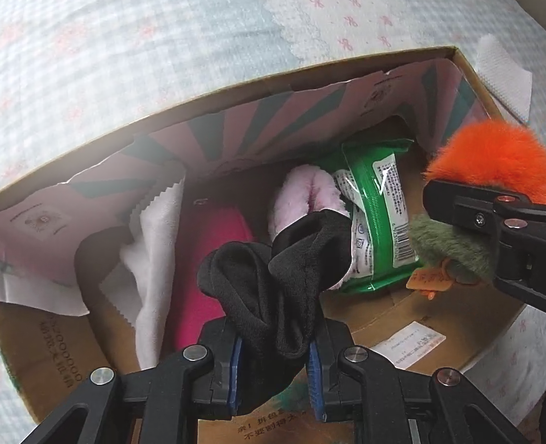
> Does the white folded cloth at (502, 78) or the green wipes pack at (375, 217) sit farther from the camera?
the white folded cloth
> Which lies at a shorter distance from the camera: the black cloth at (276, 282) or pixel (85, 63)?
the black cloth at (276, 282)
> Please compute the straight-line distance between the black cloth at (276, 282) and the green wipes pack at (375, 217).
0.114 metres
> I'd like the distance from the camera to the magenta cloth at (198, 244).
0.170 metres
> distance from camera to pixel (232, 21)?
0.242 metres
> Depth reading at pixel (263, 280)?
0.093 metres
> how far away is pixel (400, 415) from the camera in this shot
0.053 metres
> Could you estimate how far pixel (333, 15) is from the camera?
0.257 metres
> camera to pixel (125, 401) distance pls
0.061 metres
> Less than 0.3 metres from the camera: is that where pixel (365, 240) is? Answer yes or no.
yes
